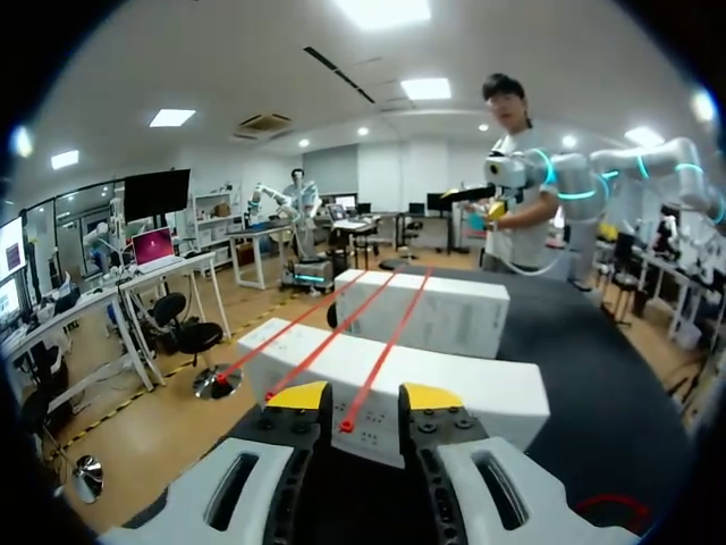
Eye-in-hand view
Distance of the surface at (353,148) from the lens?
497 centimetres
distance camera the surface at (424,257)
446 centimetres
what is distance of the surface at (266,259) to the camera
462 centimetres
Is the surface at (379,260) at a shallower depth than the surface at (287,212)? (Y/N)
N
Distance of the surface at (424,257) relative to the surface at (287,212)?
273 centimetres
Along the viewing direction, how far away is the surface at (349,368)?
18 centimetres
